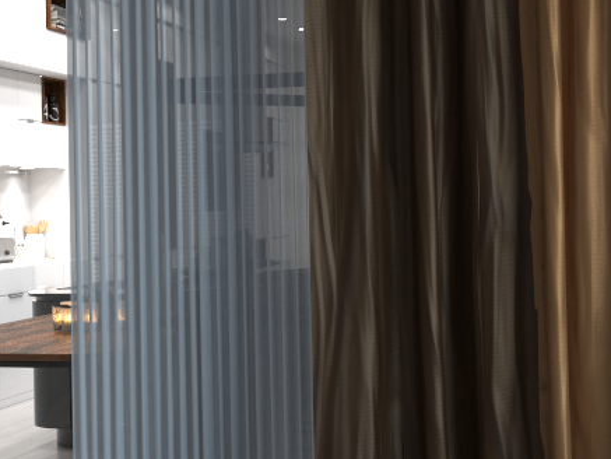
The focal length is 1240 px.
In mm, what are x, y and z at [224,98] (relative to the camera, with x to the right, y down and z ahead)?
(-157, -254, 2393)

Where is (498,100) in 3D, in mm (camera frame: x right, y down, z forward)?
(339, -228, 2179)

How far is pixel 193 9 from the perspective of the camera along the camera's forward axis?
2403mm

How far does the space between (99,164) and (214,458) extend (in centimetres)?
61

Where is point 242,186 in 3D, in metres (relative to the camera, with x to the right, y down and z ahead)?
(-0.12, -0.08, 2.36)

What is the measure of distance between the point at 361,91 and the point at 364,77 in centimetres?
3

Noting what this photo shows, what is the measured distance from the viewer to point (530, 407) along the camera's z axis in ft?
7.18

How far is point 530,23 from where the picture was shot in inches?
86.4

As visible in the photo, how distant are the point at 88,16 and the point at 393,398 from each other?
3.14 feet

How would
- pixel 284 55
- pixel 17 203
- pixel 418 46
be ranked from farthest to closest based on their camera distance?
pixel 17 203
pixel 284 55
pixel 418 46

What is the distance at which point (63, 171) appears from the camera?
9941 millimetres

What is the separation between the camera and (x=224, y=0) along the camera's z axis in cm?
236

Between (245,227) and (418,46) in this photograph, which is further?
(245,227)

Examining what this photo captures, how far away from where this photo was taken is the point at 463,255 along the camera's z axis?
2207 mm

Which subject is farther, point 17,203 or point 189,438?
point 17,203

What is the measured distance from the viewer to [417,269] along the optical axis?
220 cm

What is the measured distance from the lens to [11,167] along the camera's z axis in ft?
31.0

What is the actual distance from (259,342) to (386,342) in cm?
28

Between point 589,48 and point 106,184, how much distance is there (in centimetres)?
96

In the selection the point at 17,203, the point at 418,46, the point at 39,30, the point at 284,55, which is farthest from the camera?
the point at 17,203

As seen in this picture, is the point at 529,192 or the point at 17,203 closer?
the point at 529,192

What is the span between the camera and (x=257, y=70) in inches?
92.7

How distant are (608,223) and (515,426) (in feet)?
1.27
